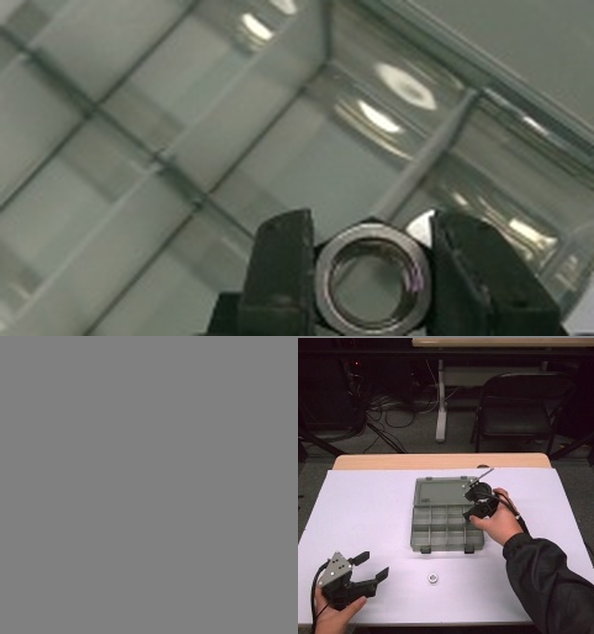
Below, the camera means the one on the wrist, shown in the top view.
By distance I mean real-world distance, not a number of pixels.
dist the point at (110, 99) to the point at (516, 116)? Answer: About 12.6 cm.
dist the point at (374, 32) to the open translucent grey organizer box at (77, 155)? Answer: About 10.0 cm.
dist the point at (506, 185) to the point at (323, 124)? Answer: About 5.9 cm.
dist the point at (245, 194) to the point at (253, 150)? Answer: About 1.5 cm.
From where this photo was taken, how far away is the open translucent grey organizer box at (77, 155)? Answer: Estimated at 19.7 cm.
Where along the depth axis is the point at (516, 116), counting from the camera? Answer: Around 15.6 cm.
